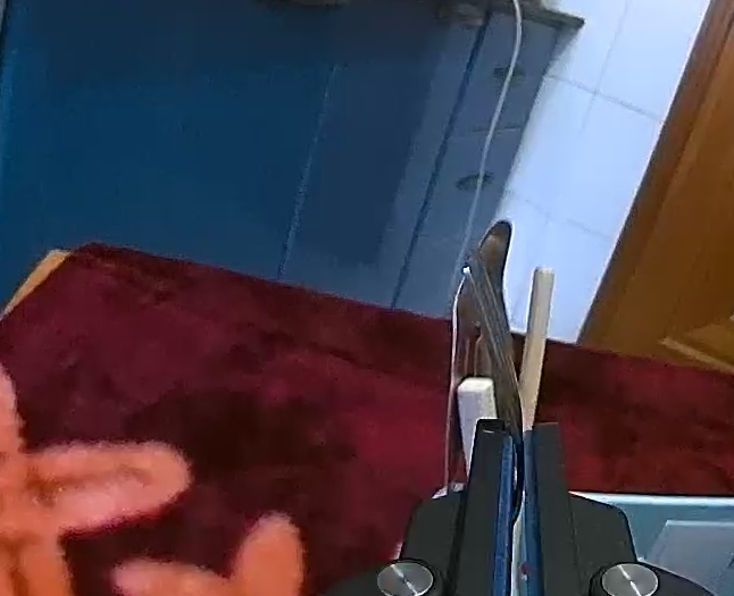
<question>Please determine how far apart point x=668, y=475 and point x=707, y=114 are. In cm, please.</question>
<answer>From point x=668, y=475 to point x=707, y=114 it is 109.9 centimetres.</answer>
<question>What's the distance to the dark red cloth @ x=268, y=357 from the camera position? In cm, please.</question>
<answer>The estimated depth of the dark red cloth @ x=268, y=357 from the camera is 37.2 centimetres.</answer>
